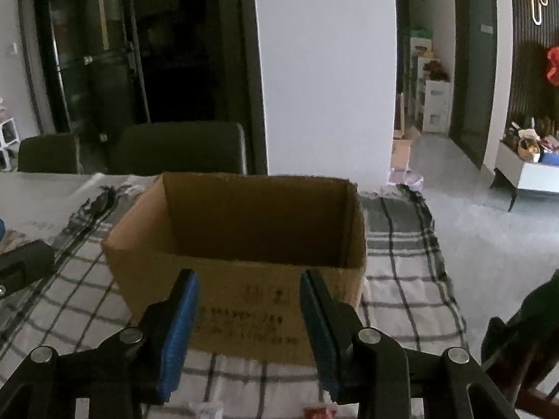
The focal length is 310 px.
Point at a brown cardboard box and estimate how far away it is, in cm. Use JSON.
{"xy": [248, 233], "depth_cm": 38.8}
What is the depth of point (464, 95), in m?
2.571
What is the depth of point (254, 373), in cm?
28.7
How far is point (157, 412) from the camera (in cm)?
24.7
